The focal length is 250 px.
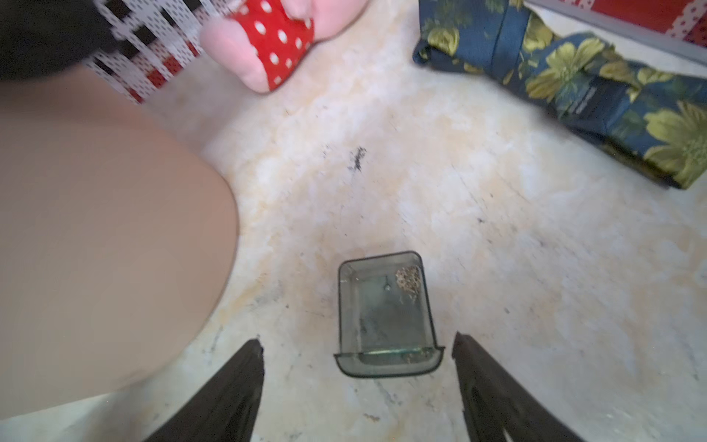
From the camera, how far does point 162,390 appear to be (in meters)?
0.186

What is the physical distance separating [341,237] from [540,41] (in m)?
0.186

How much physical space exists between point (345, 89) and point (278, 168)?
100 millimetres

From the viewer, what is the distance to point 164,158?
16.8cm

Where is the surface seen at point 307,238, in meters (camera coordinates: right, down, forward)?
(-0.039, 0.016, 0.199)

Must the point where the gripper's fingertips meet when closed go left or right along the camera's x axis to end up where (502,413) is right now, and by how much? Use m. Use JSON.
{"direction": "right", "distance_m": 0.034}

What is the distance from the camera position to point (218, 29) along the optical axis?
20.9cm

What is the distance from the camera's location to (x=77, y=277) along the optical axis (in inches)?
4.76

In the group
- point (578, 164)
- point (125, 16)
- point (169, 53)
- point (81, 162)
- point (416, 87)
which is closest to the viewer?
point (81, 162)

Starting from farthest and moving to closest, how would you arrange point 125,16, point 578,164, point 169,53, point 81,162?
point 169,53, point 125,16, point 578,164, point 81,162

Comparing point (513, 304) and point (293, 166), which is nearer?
point (513, 304)

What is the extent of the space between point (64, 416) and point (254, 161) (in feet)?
0.811

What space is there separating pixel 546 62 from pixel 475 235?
0.116 m

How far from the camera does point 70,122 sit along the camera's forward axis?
11.8 cm

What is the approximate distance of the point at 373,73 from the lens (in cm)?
24.6

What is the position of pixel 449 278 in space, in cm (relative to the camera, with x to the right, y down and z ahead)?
(6.1, 3.7, 16.0)

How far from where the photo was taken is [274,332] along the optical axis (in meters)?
0.178

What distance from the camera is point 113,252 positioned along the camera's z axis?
0.436ft

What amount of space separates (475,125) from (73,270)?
25.9cm

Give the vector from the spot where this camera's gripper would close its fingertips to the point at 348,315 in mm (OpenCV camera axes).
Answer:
(-5, 11, 72)

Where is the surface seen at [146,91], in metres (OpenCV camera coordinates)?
(-0.327, -0.183, 0.385)

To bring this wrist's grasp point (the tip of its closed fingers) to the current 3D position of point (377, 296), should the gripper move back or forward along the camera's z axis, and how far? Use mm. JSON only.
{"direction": "forward", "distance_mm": 71}

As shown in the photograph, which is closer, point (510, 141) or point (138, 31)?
point (510, 141)

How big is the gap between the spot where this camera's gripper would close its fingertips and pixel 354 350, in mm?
70

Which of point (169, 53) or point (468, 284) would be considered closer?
point (468, 284)

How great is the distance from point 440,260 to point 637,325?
101mm

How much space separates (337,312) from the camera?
0.561ft
